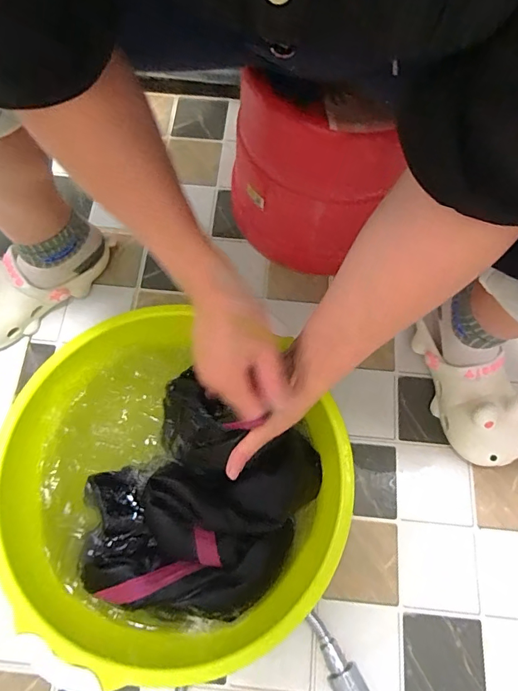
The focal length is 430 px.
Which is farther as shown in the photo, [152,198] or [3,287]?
[3,287]

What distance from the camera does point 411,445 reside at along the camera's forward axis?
58.6 cm

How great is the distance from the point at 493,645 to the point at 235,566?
1.089ft

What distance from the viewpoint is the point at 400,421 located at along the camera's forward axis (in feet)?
1.965

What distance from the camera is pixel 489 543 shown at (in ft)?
1.756

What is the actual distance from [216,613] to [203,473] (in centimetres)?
13.7

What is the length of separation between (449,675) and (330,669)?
13.7cm

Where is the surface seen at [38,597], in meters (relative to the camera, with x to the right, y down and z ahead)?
(-0.208, 0.237, 0.402)

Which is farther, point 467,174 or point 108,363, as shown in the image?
point 108,363

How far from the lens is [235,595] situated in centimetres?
43.4

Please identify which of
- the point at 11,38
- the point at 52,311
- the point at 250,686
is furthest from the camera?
the point at 52,311

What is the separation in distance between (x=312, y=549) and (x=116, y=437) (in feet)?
0.817

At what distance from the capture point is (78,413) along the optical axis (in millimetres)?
507

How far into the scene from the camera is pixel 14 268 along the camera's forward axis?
0.587 meters

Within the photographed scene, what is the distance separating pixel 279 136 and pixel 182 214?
26.2 centimetres

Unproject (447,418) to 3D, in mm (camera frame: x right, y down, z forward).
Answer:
(251, 97, 568)

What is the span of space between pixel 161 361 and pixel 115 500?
0.166 m

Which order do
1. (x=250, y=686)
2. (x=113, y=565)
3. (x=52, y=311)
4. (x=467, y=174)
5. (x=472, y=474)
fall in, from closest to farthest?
(x=467, y=174) → (x=113, y=565) → (x=250, y=686) → (x=472, y=474) → (x=52, y=311)

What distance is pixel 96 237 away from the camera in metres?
0.640

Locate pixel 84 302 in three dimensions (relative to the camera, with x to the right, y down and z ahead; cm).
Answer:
(-27.0, -6.6, 66.1)

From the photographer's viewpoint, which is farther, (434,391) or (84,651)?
(434,391)

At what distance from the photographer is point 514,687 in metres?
0.486

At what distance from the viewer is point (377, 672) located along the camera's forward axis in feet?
1.614
